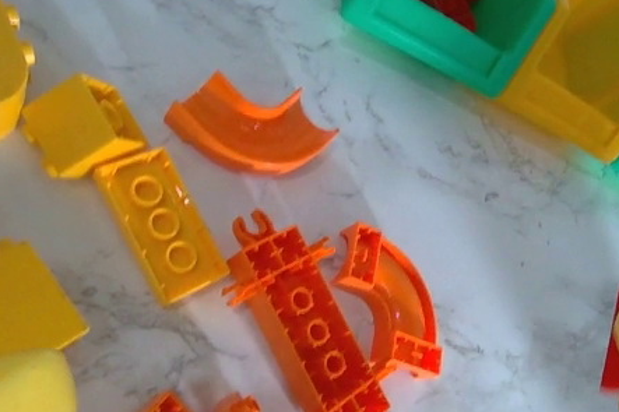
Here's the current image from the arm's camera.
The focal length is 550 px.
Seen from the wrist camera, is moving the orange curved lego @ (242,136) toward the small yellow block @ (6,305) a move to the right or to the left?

left

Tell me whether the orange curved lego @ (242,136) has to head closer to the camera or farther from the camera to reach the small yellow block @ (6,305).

closer

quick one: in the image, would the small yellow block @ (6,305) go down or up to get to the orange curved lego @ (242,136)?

up

